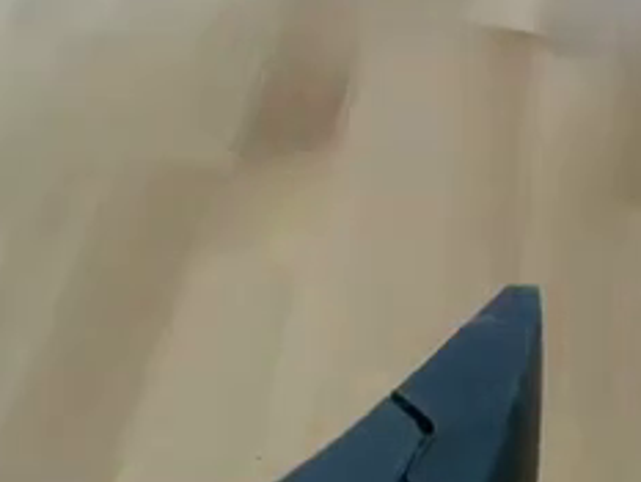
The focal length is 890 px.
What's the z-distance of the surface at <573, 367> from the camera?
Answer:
The estimated depth of the surface at <573, 367> from the camera is 14.3 in.
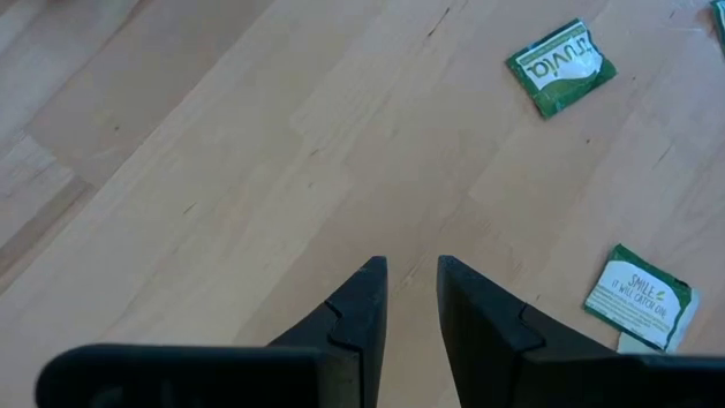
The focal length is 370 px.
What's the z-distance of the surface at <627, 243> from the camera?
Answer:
The estimated depth of the surface at <627, 243> from the camera is 7.6 in.
